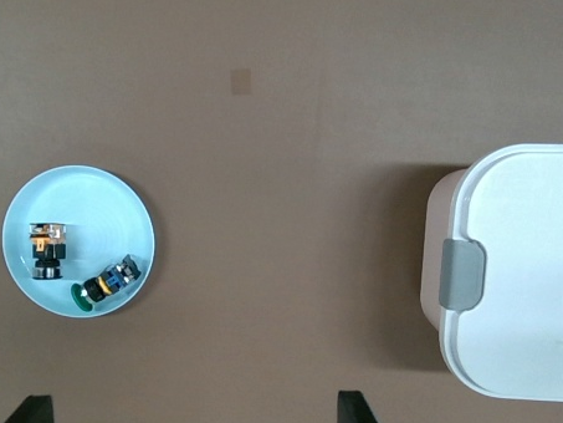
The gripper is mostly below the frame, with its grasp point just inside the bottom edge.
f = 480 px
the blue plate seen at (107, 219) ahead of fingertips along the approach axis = 42.7 cm
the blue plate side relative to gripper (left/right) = left
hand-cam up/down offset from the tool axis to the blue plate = up by 2.8 cm
